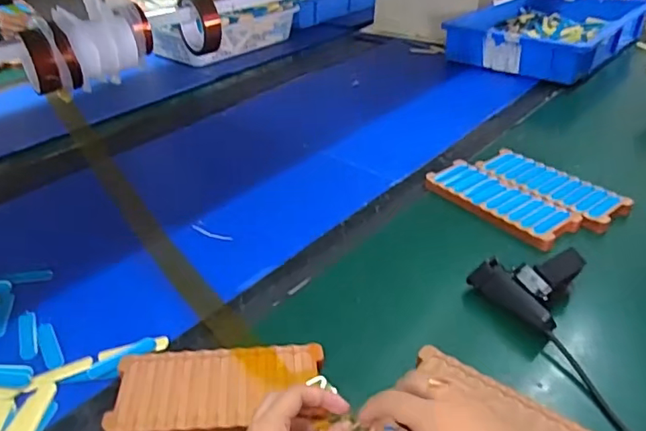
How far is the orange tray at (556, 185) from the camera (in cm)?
66.1
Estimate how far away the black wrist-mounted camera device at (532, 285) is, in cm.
49.7
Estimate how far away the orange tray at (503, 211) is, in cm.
63.6
